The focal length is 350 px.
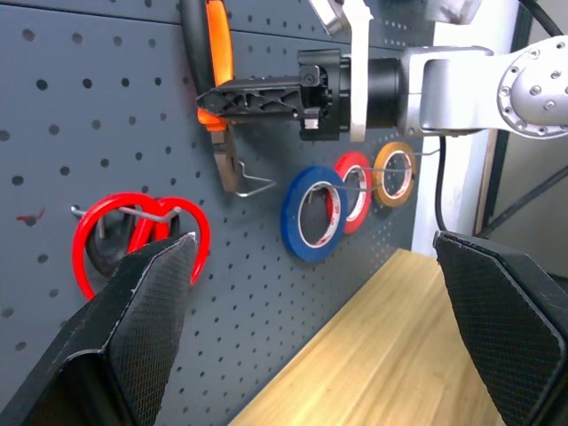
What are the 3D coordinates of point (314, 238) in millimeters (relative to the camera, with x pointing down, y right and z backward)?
(28, 37, -436)

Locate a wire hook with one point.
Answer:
(243, 194)

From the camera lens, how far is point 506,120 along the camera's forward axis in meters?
0.217

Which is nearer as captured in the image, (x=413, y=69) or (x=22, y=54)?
(x=22, y=54)

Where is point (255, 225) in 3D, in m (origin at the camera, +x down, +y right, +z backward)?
(0.010, -0.030, -0.356)

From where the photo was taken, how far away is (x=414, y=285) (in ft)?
1.884

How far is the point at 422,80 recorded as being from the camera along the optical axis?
225 millimetres

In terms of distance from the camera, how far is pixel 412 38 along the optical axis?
1.801ft

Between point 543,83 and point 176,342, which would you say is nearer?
point 176,342

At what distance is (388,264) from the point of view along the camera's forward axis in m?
0.633

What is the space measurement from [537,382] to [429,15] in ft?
2.061

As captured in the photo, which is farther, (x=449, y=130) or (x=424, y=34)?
(x=424, y=34)

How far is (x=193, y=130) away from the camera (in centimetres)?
27.5

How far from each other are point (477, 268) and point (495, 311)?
0.038ft

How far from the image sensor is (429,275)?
1.963ft

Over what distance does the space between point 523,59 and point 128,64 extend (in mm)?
245

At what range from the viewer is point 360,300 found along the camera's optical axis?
538 mm

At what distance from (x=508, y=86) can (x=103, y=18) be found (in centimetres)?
25.0
